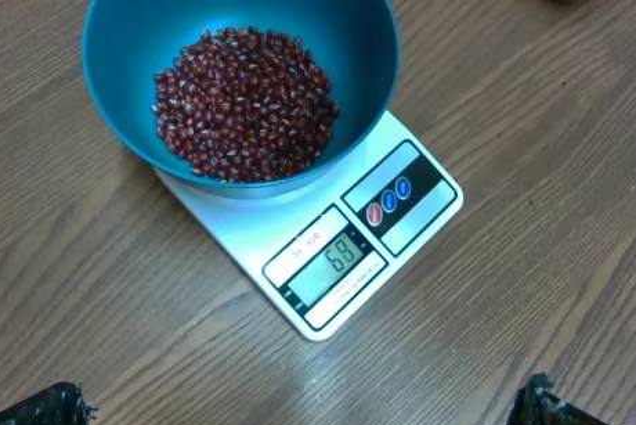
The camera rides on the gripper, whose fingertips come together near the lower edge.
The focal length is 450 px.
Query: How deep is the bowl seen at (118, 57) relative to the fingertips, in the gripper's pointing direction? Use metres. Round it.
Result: 0.21
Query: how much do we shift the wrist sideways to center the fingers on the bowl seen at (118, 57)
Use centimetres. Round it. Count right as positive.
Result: -11
